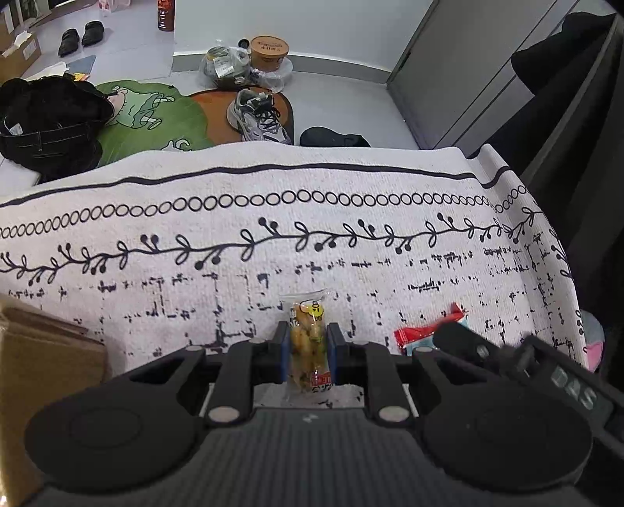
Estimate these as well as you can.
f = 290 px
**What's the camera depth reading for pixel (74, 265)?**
15.3 cm

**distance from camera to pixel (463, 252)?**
21.8 cm

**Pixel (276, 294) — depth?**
17.7 cm

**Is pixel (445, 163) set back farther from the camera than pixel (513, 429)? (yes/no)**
yes

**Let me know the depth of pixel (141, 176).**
18.8 cm

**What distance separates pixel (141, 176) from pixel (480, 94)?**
95.2 cm

